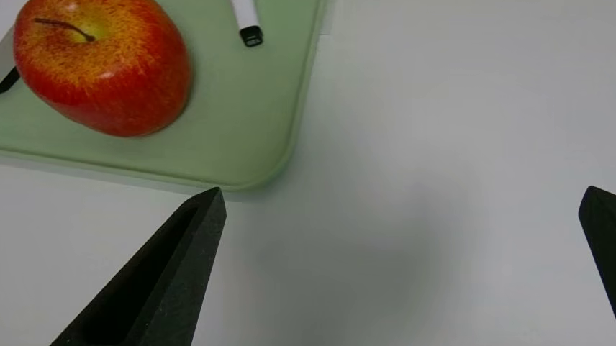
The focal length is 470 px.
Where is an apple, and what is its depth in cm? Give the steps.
Pixel: (102, 62)
Opposite edges: (53, 108), (158, 3)
Size in pixels = sqrt((158 - 53)^2 + (108 - 3)^2) = 148 px
Physical size ≈ 7.2 cm
Distance from the camera = focal length * physical size / size in pixels = 470 * 7.2 / 148 = 22.9 cm
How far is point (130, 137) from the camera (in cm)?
26.3
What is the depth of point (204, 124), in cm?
27.9
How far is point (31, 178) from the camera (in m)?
0.284
